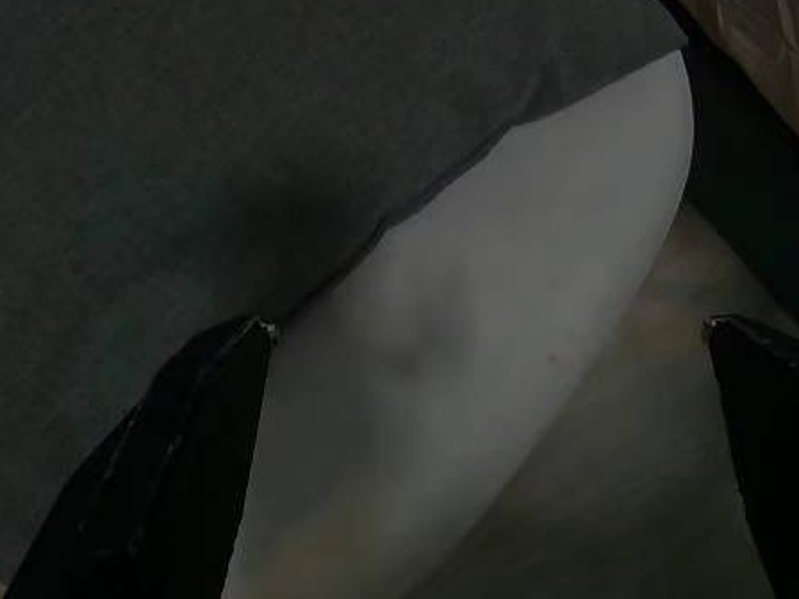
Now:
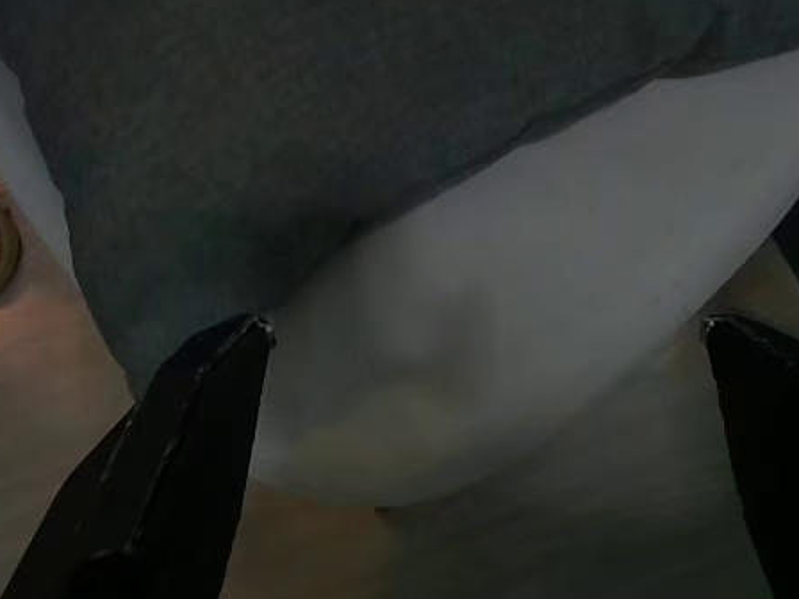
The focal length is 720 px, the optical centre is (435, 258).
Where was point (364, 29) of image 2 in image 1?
[175, 191]
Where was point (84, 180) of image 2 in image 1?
out of view
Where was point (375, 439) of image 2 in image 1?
[308, 570]
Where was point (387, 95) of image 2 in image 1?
[218, 249]
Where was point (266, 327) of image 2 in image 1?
on the gripper
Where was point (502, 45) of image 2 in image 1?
[326, 163]
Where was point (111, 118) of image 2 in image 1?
out of view
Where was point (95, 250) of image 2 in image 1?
out of view
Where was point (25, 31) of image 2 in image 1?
out of view
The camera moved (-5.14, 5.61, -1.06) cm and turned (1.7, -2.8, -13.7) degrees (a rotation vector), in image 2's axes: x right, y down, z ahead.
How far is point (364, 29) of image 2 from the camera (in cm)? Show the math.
Match in image 1: (175, 191)
Lens distortion: small
Corrected for the turn = (175, 191) rotated by (-1.7, 2.8, 13.7) degrees = (235, 159)
Disparity in y = 159 - 29 = 130 px
Pixels from centre = 159 - 258 = -99 px
Depth = (focal length · move down - pixels from centre · move ahead) / disparity = (720 · 5.61 - (-99) · (-1.06)) / 130 = (4039.2 - 104.94) / 130 = 3934.26 / 130 = 30.3 cm
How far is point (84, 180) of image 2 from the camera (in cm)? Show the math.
Match in image 1: out of view, so can't triangulate
Estimated depth ≈ 30.6 cm
